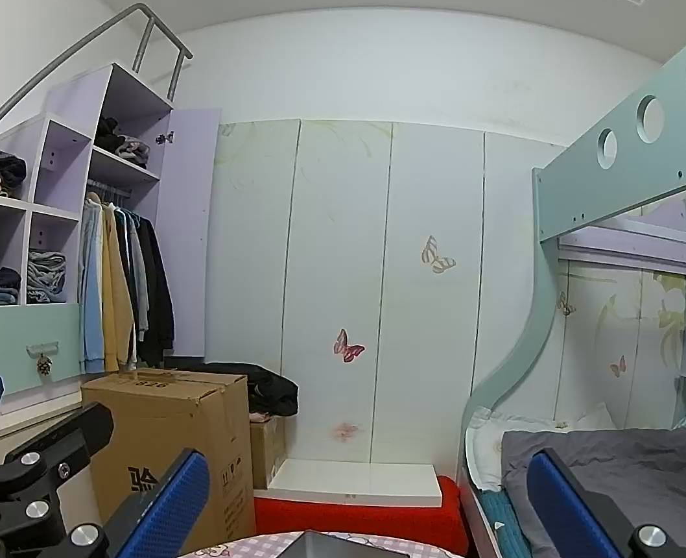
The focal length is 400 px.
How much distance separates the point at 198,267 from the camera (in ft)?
5.28

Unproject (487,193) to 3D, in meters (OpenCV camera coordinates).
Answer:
(0.587, -0.368, 1.565)

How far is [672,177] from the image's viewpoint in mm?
626

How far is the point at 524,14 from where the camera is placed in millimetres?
1575

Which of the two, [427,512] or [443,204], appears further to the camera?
[443,204]

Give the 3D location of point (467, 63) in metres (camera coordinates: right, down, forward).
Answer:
(0.557, -1.029, 1.630)

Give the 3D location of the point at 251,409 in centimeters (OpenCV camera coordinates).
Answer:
(-32.3, 44.7, 132.4)

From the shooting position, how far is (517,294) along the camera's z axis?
1.52m

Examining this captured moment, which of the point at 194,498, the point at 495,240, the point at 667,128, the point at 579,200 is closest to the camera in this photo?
the point at 194,498

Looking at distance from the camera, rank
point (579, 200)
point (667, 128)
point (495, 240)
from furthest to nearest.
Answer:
1. point (495, 240)
2. point (579, 200)
3. point (667, 128)

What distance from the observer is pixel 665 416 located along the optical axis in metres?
1.37

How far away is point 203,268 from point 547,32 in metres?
2.04

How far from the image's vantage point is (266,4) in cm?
167.7

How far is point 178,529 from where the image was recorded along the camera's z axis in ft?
0.28

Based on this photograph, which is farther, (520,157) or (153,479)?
(520,157)

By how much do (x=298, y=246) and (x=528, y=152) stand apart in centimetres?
106.9

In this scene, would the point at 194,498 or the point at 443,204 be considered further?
the point at 443,204

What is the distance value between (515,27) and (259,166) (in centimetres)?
145.3

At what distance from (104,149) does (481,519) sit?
6.148ft

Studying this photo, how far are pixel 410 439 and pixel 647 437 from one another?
976mm

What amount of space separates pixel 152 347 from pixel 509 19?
7.390ft

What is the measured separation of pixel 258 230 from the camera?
1654mm

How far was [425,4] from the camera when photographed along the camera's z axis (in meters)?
1.65
